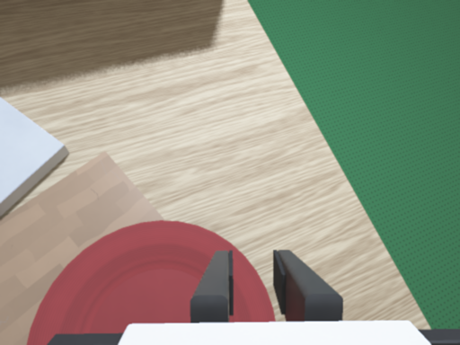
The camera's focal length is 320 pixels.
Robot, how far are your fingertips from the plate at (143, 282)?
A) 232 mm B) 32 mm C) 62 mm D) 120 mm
A
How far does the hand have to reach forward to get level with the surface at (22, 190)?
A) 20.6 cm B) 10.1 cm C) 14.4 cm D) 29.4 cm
A
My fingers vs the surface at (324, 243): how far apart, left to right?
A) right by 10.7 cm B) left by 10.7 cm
A
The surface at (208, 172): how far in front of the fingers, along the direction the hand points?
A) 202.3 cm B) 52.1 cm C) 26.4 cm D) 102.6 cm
C
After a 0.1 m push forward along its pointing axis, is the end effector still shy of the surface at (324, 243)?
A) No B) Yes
B
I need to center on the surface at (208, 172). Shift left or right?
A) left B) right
A
